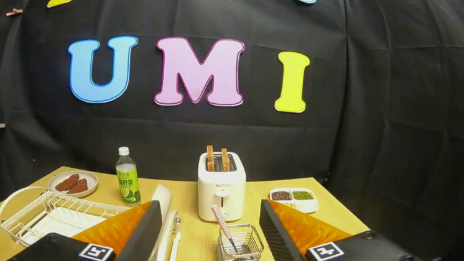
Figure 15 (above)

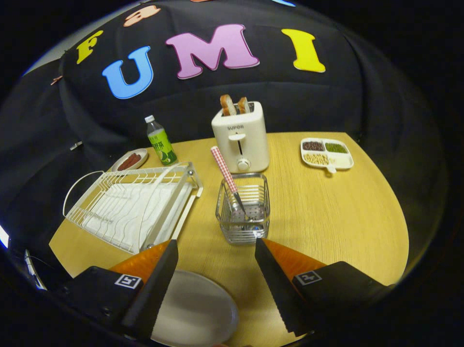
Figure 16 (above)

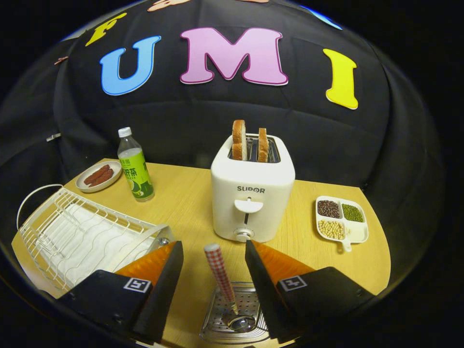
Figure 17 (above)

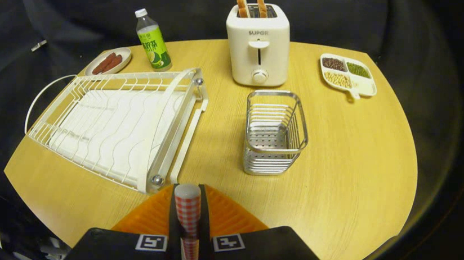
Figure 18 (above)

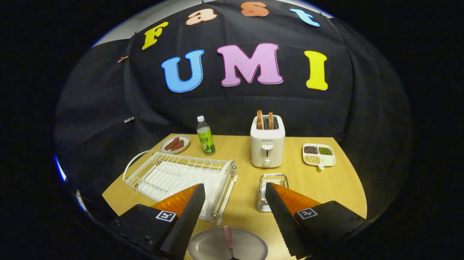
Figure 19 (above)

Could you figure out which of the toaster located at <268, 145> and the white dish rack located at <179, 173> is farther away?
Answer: The white dish rack
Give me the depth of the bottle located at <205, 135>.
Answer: About 51.6 cm
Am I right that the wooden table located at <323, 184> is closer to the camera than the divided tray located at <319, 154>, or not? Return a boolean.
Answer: True
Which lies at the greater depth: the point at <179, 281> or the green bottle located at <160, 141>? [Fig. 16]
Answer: The green bottle located at <160, 141>
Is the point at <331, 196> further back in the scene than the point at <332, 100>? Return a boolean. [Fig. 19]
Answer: False
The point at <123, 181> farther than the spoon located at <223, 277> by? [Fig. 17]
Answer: About 31.2 cm
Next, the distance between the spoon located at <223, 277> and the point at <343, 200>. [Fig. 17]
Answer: About 37.9 cm
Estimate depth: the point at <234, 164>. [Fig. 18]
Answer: About 28.4 cm
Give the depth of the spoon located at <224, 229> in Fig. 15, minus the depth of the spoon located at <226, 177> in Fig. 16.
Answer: 10.0 cm
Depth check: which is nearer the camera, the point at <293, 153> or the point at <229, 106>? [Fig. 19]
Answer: The point at <293, 153>
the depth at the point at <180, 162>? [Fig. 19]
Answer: About 52.5 cm
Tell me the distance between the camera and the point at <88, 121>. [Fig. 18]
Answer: About 35.1 cm
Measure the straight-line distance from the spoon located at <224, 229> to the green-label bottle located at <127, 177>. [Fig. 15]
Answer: About 31.4 cm
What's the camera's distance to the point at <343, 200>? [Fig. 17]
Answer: About 33.9 cm
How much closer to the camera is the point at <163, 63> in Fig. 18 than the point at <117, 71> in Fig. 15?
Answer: 23.0 cm
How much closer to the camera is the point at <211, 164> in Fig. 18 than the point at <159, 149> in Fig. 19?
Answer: 34.7 cm
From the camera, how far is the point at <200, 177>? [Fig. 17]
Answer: About 46.1 cm
